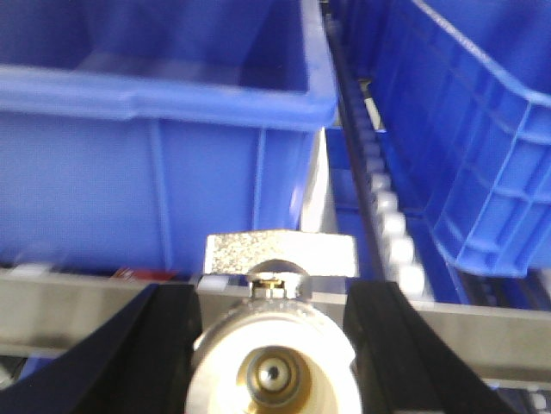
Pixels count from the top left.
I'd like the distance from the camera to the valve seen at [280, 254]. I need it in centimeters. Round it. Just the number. 10
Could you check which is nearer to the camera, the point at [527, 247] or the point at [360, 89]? point at [527, 247]
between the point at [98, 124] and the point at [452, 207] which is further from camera point at [452, 207]
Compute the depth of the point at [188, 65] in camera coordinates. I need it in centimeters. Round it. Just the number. 66
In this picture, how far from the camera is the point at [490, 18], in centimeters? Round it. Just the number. 63
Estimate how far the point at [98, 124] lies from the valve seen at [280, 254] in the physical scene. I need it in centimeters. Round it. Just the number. 19
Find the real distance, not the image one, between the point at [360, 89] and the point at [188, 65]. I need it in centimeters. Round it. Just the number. 27
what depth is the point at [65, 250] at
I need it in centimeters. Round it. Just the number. 32
